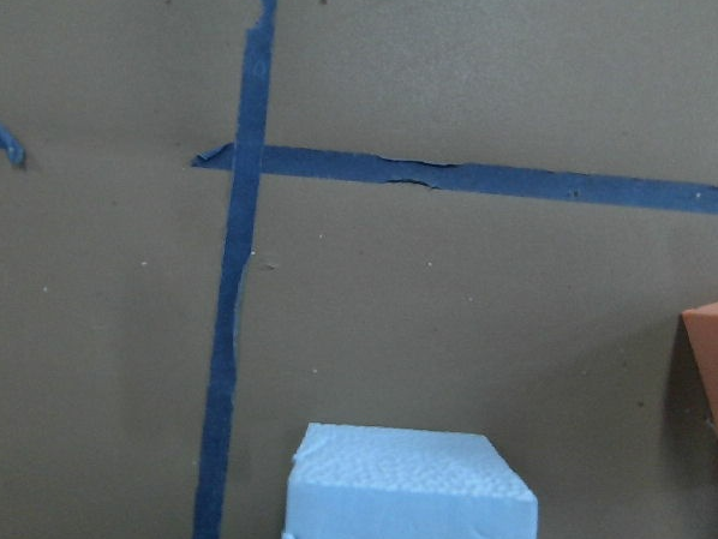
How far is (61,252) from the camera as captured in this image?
0.191 metres

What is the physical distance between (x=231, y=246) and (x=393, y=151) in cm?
6.4

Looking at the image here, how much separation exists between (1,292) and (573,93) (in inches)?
8.20

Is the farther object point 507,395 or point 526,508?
point 507,395

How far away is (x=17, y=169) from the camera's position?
19.2cm

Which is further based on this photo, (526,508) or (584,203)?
(584,203)

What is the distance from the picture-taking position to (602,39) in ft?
0.626

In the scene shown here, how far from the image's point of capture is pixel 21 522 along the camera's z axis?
7.43 inches

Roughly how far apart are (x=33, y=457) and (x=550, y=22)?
0.232 metres

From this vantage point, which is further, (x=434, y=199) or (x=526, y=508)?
(x=434, y=199)

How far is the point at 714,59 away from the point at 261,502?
0.710ft

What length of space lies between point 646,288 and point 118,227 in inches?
7.14

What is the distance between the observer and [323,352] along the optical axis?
18.9 cm

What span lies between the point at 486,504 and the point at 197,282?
11.6cm

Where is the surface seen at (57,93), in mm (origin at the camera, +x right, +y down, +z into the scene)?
(-105, -62, 193)

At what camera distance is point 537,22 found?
7.53 inches

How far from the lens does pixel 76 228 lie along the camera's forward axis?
191mm

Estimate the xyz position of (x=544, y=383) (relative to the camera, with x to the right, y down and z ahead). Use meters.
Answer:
(0.063, 0.039, 0.188)

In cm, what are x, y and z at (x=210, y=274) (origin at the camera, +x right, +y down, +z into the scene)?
(-5.1, 0.2, 19.0)

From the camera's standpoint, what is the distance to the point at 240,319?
19.0 centimetres

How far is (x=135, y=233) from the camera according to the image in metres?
0.191
